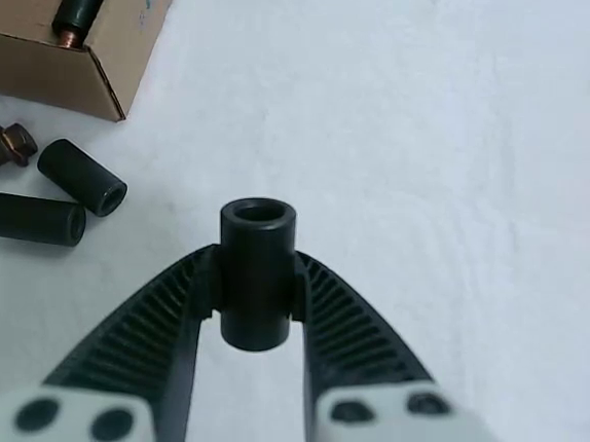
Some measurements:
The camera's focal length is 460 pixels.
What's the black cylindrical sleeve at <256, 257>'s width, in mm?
About 19 millimeters.

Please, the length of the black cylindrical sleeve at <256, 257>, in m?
About 0.04 meters.

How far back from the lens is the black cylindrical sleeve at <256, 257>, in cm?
The depth is 12 centimeters.

